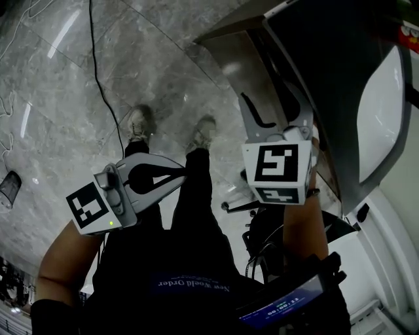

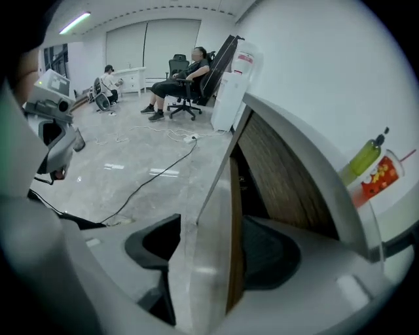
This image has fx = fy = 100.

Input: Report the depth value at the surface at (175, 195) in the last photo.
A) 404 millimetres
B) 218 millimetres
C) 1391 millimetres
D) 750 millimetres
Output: D)
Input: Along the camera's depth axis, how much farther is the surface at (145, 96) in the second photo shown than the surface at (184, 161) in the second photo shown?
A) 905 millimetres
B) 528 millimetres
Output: A)
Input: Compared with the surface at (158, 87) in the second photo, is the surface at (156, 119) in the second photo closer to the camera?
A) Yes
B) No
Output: B)
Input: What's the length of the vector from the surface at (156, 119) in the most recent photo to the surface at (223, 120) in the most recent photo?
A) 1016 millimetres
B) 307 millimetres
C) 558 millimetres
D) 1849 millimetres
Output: A)
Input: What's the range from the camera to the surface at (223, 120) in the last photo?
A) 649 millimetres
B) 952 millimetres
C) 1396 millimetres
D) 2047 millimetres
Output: C)
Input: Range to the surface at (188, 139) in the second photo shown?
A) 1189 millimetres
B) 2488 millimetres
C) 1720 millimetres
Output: A)
